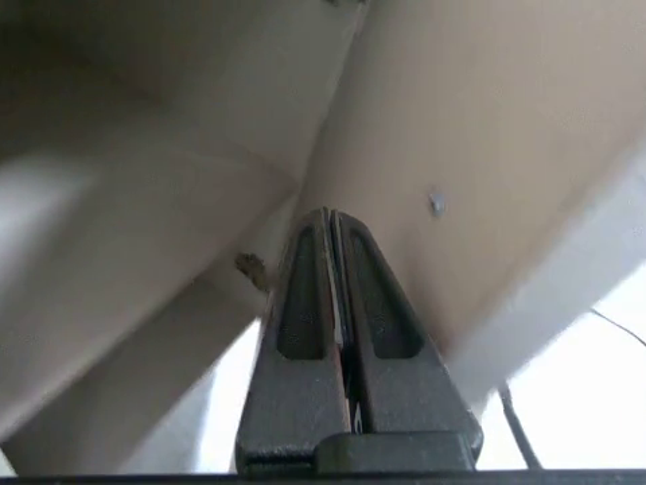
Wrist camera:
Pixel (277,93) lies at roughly 43.6cm from the camera.
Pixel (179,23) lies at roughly 44.8cm from the camera.
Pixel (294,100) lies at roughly 43.2cm from the camera.
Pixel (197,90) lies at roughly 48.1cm from the camera.
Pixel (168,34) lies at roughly 46.0cm from the camera.
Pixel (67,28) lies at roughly 51.9cm from the camera.
